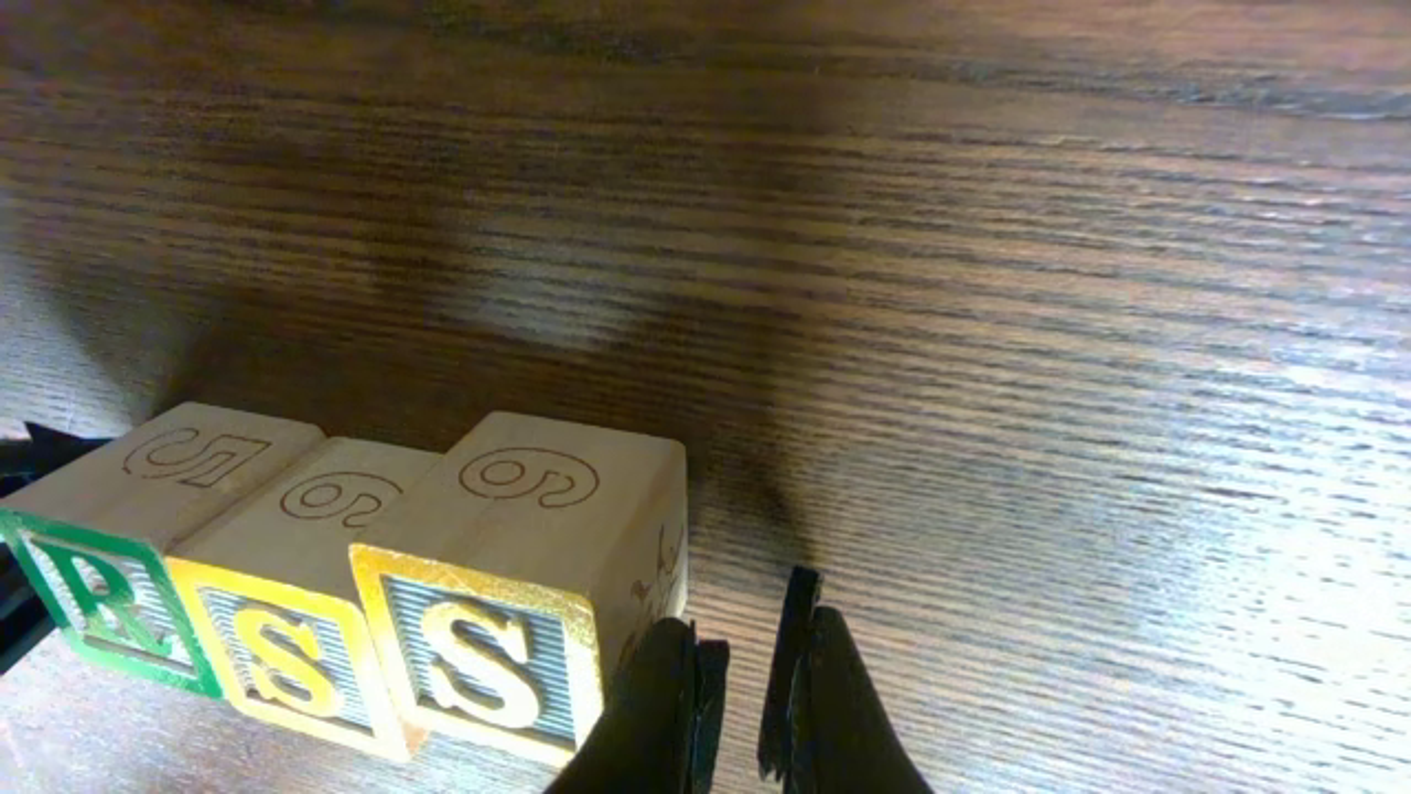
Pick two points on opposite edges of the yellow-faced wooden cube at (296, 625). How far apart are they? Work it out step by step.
Real size ≈ 3.8 cm
Edges: (292, 728), (305, 459)
Size in the image = √((305 − 292)² + (728 − 459)²) = 269 px
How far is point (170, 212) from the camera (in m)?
0.106
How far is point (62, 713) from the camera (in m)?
0.205
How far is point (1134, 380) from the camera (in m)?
0.077
